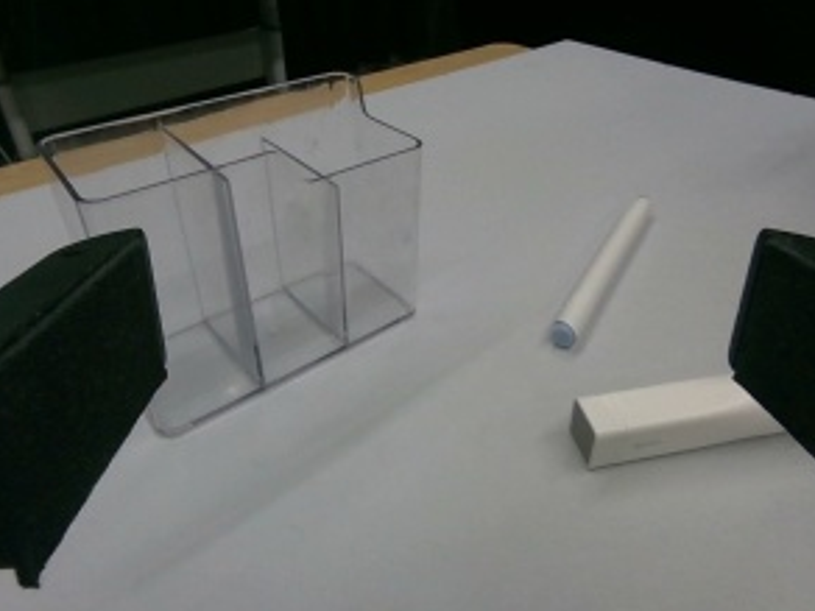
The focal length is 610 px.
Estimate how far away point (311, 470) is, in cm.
22.1
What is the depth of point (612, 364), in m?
0.27
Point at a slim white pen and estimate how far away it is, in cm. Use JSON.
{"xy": [579, 313], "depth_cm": 27.6}
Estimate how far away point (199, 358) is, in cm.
22.1
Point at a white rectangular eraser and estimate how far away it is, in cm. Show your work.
Position in the image: (637, 425)
Edges: (667, 387), (679, 450)
Span in the image = sqrt((679 - 667)^2 + (450 - 387)^2) = 64 px
Actual span ≈ 2.3 cm
Depth = focal length * actual span / span in the image = 610 * 2.3 / 64 = 21.9 cm
